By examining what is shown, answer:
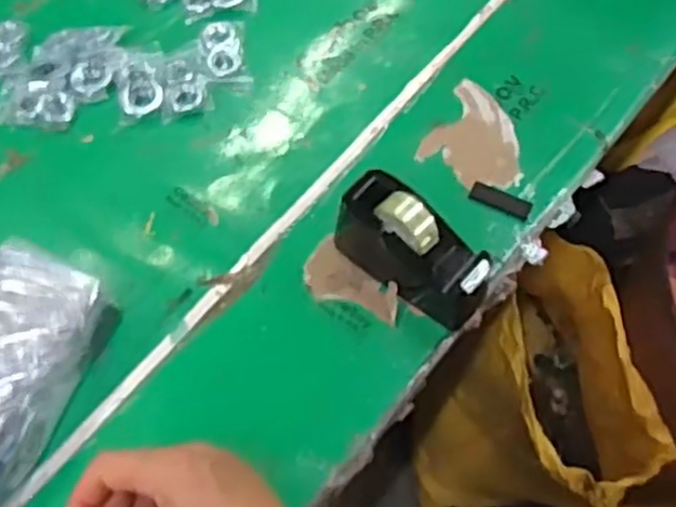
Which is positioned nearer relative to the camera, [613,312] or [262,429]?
[262,429]

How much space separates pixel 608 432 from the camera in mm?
831

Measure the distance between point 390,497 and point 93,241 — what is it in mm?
672

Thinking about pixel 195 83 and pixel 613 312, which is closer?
pixel 195 83

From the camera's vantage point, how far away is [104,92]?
655mm

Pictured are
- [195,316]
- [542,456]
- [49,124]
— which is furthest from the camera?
[542,456]

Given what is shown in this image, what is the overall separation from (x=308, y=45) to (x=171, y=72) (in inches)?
4.73

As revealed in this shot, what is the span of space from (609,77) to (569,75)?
32mm

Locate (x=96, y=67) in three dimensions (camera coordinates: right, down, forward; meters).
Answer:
(-0.203, -0.156, 0.659)

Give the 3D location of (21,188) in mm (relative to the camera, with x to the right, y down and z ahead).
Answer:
(-250, -51, 617)

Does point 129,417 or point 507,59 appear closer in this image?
point 129,417

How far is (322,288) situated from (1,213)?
0.257 meters

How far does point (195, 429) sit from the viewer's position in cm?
53.1

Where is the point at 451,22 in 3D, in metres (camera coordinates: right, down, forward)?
(0.099, -0.202, 0.690)

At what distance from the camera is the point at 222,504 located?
0.397m

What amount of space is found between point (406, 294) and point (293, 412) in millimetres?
117

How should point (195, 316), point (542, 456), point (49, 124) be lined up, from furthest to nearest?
point (542, 456) → point (49, 124) → point (195, 316)

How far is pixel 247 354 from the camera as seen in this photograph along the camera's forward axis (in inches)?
21.87

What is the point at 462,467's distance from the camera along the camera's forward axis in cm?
100.8

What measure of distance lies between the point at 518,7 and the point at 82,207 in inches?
16.21

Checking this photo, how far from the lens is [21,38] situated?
676mm

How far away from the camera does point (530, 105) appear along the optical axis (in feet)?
2.129

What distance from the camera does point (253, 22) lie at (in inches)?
27.07
